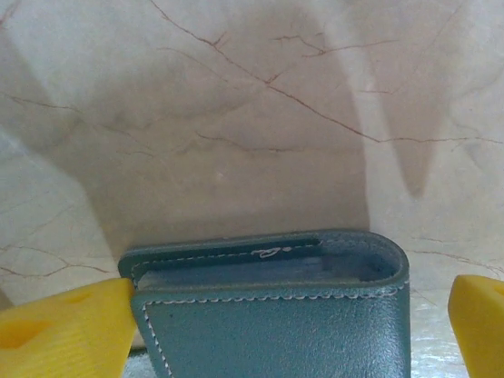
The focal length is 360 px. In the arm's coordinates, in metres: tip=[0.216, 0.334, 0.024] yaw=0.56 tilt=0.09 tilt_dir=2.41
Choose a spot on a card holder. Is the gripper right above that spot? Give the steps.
Card holder: at (310, 303)
Going straight down, the gripper lands at: (292, 295)
Gap right in the image: about 0.005 m
Gap up in the image: about 0.004 m
Image right, in the arm's axes = (cos(yaw), sin(yaw)) = (cos(0.56), sin(0.56)) = (0.847, 0.531)
Image up, in the arm's axes = (-sin(yaw), cos(yaw)) = (-0.531, 0.847)
Move = gap right * image right + gap up * image up = 0.005 * (0.847, 0.531) + 0.004 * (-0.531, 0.847) = (0.002, 0.006) m
New position = tip + move = (0.216, 0.334) + (0.002, 0.006) = (0.218, 0.340) m
Distance to move = sqrt(0.002^2 + 0.006^2) = 0.006 m
Lined up (within 0.02 m)? 0.006 < 0.02, so yes
